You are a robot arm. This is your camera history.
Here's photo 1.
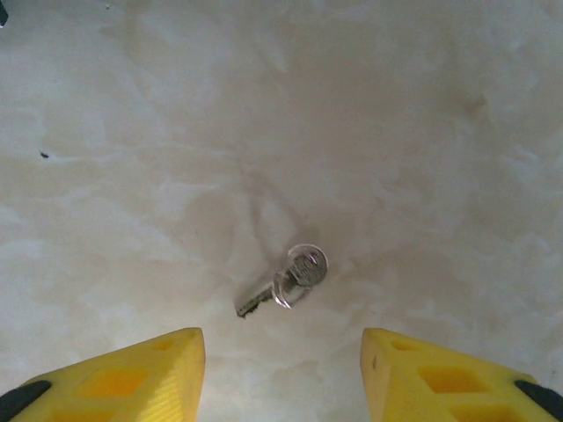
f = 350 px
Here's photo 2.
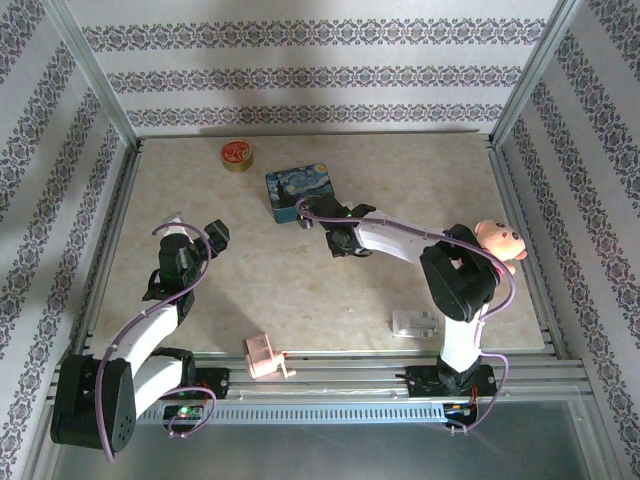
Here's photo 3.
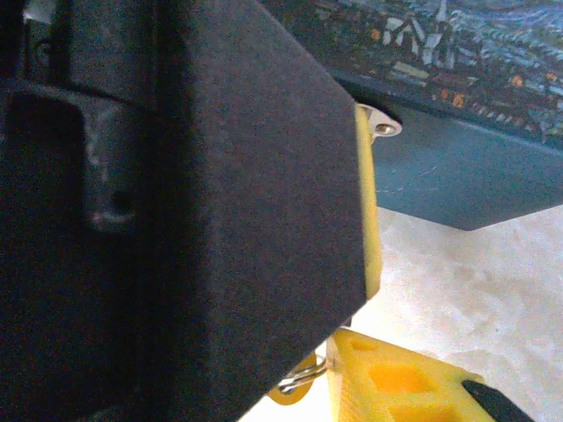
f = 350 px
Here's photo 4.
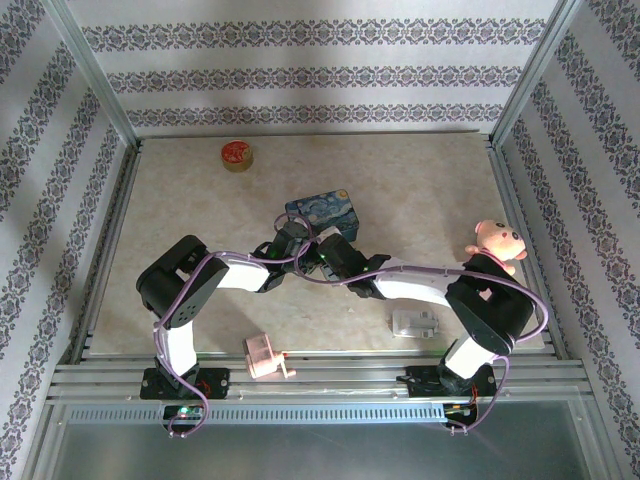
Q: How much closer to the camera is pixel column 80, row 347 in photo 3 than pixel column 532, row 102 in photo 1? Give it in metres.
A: 0.108 metres.
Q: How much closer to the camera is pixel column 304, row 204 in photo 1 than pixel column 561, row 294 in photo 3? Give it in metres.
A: 0.022 metres.
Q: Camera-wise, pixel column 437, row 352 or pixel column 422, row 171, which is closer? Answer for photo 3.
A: Pixel column 422, row 171.
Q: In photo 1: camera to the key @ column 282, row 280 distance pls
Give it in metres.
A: 0.133 metres.
